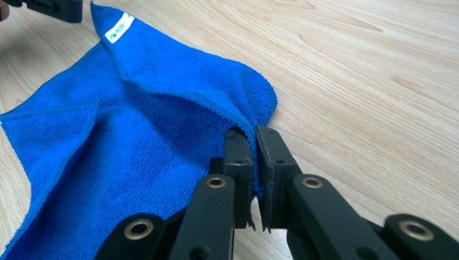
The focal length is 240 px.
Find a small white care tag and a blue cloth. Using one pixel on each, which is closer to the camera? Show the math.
Small white care tag: at (115, 33), depth ≈ 25.1 cm
Blue cloth: at (115, 131), depth ≈ 18.2 cm
Depths: 18.2 < 25.1
Closer to the camera: blue cloth
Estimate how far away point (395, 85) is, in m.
0.182
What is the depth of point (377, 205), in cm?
13.5
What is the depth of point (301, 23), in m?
0.241
